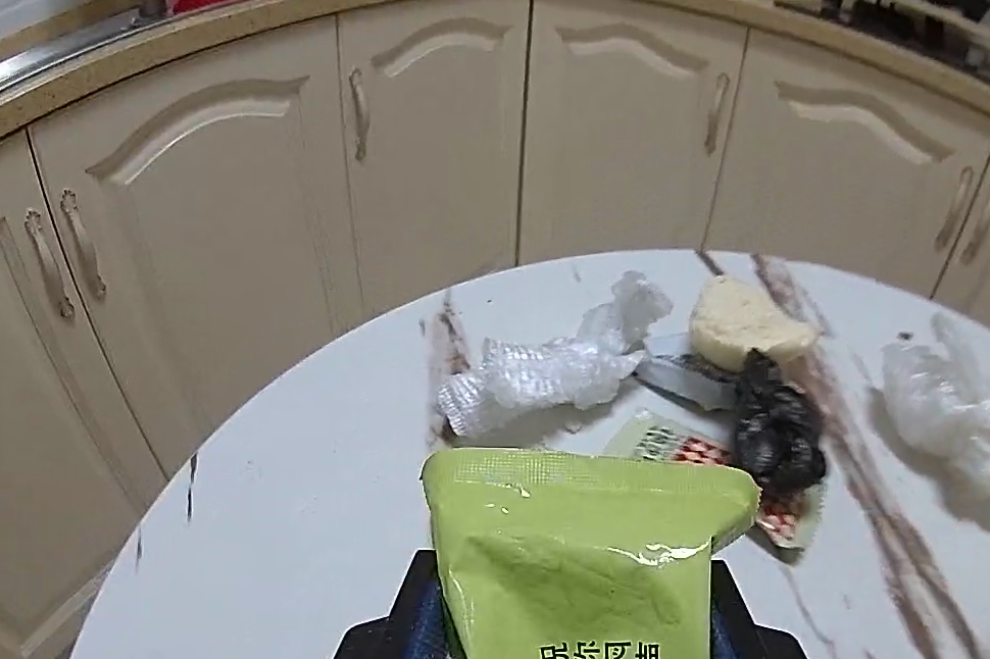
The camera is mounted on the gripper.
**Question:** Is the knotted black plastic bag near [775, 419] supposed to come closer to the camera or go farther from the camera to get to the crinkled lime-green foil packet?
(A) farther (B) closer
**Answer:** B

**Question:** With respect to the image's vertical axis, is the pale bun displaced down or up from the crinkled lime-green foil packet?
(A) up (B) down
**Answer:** A

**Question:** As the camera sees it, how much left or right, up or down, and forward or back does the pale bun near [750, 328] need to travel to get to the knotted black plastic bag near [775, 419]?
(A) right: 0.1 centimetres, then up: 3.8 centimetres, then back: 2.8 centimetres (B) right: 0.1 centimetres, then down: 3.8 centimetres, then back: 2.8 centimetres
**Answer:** B

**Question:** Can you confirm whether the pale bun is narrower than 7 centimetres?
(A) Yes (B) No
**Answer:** A

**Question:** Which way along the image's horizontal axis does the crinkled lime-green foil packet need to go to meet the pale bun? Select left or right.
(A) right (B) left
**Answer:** A

